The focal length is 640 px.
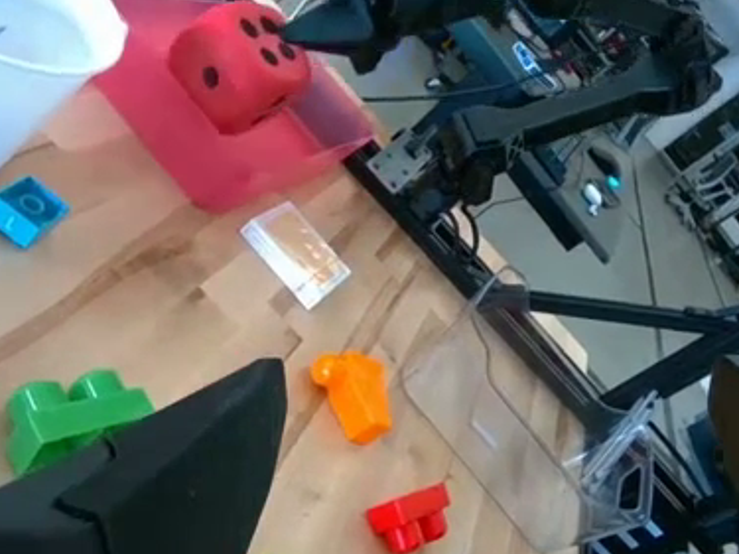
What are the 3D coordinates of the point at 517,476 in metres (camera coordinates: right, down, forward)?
(0.151, 0.203, 0.638)

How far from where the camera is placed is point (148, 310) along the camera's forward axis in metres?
0.456

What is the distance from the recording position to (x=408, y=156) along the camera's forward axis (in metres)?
0.842

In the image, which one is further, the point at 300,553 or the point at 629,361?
the point at 629,361

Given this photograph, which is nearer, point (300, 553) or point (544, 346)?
point (300, 553)

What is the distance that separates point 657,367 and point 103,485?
0.803 metres

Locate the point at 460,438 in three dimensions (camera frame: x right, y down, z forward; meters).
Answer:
(0.089, 0.155, 0.610)

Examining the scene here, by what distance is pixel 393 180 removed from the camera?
78.6 centimetres

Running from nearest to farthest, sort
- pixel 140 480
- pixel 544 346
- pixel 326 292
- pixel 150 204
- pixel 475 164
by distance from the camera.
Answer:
pixel 140 480
pixel 150 204
pixel 326 292
pixel 475 164
pixel 544 346

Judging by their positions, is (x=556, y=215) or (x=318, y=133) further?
(x=556, y=215)

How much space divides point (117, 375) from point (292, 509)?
5.80 inches

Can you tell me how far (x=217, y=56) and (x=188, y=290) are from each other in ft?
0.588

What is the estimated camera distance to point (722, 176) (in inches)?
185.44

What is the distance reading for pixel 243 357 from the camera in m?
0.489

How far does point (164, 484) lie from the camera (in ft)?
0.239

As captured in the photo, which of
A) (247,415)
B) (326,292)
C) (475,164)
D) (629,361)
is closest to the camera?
(247,415)

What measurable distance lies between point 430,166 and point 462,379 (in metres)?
0.265

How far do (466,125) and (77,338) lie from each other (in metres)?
0.469

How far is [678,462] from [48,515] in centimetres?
100.3

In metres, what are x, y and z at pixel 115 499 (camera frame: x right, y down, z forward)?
(-0.024, 0.022, 0.065)

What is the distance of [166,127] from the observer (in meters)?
0.532

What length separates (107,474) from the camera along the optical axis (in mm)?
70

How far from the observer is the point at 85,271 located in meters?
0.440
